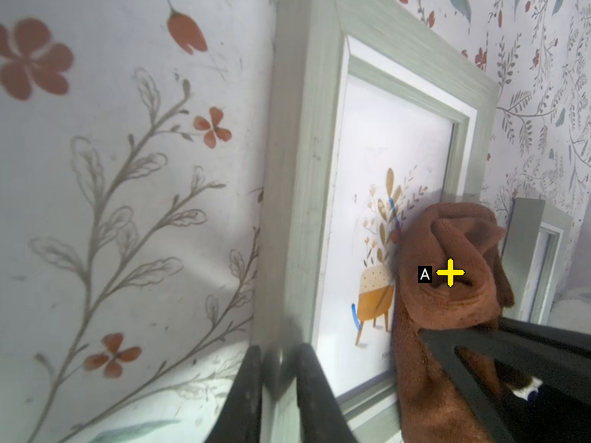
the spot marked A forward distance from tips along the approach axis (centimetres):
3.9
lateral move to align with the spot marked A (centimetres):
right: 8.3
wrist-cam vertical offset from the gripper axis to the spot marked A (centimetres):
up: 0.6
